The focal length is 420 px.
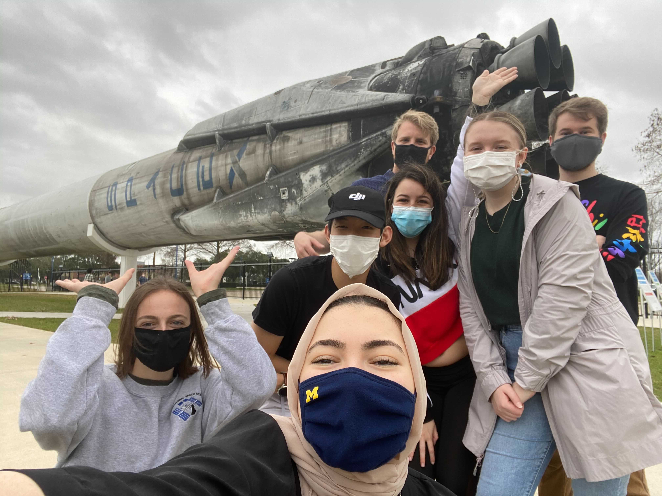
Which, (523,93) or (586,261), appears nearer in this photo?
(586,261)

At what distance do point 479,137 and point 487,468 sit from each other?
1.48m

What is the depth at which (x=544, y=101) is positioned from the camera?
542 centimetres

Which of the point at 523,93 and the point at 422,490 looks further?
the point at 523,93

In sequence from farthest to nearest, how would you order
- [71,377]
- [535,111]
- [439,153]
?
[439,153] > [535,111] > [71,377]

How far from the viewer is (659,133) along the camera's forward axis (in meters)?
14.9

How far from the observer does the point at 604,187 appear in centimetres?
224

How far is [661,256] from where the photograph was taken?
23.9m

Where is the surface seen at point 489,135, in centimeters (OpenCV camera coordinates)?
(77, -55, 201)

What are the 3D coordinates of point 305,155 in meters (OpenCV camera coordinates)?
(-0.47, -1.71, 7.66)

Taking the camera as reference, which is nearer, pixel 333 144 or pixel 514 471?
pixel 514 471

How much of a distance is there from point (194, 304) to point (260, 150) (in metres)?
6.63

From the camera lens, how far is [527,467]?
1.68m

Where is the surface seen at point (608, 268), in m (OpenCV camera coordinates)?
(1.35, 0.10, 2.03)

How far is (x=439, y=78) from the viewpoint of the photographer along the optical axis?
625 cm

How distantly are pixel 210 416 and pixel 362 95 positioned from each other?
6.16 metres

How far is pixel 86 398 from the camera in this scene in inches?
60.6

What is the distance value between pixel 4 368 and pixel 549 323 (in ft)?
22.7

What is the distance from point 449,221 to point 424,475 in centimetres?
135

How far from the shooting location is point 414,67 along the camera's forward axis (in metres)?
6.65

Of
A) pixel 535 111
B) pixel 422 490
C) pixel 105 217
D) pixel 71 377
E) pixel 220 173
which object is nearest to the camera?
pixel 422 490

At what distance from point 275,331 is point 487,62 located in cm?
587

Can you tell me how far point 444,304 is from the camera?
203 cm
